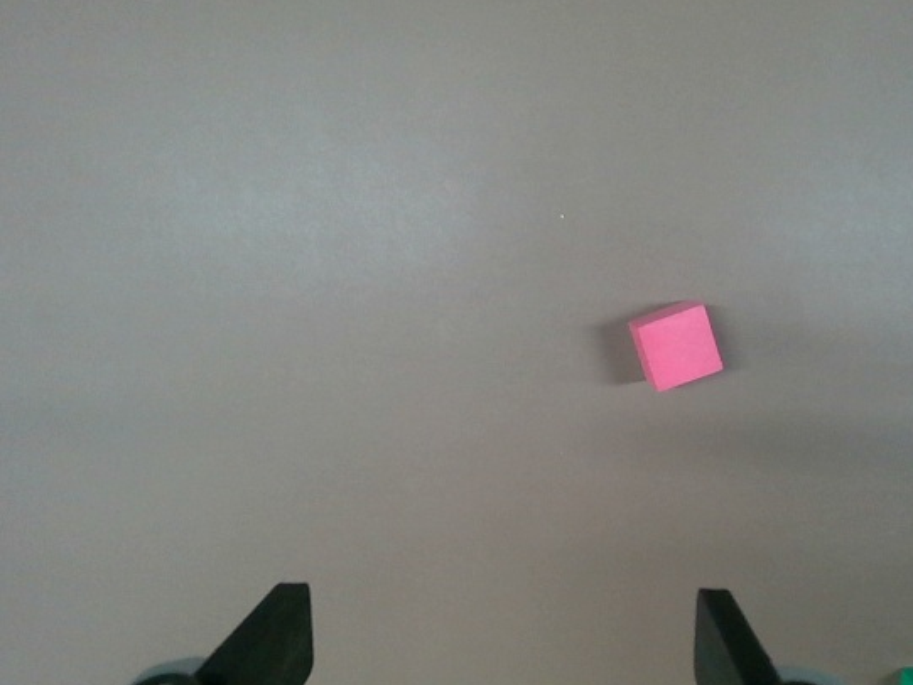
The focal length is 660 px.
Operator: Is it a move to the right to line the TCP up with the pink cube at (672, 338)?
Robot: yes
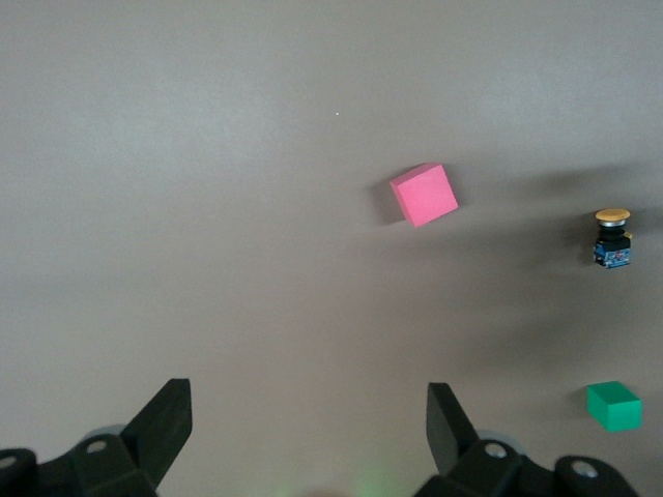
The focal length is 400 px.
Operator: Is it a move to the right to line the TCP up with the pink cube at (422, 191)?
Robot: yes
